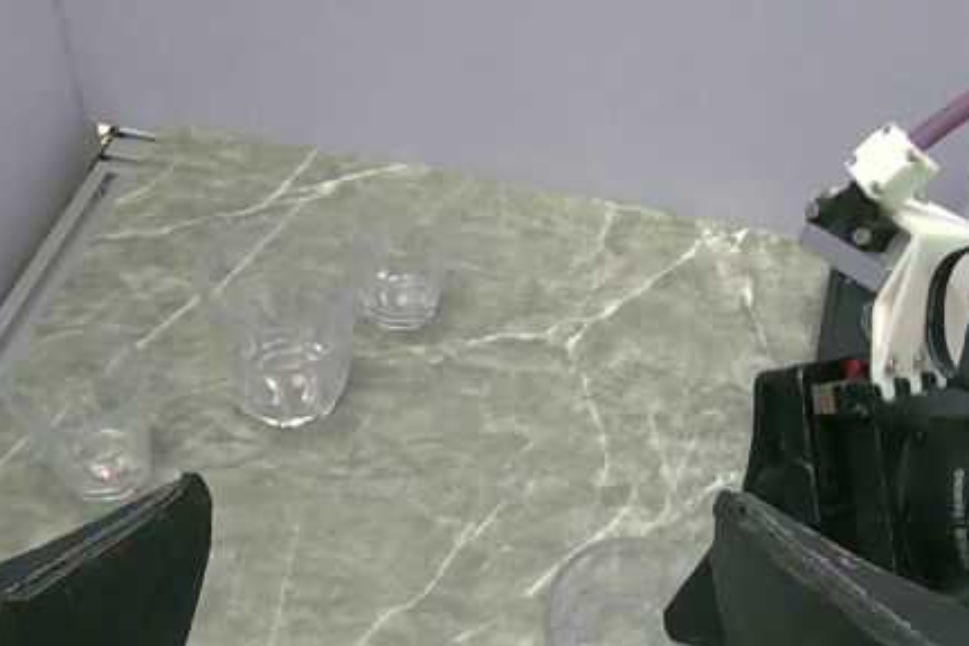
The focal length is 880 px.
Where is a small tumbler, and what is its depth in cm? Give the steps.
Position in the image: (75, 386)
Endpoints: (14, 414), (149, 414)
Size in pixels = 149 − 14 = 135 px
Real size ≈ 7.0 cm
Depth = focal length × real size ÷ size in pixels = 880 × 7.0 ÷ 135 = 45.6 cm
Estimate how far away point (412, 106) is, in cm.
63.3
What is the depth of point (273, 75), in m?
0.628
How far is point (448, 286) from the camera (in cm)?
58.7
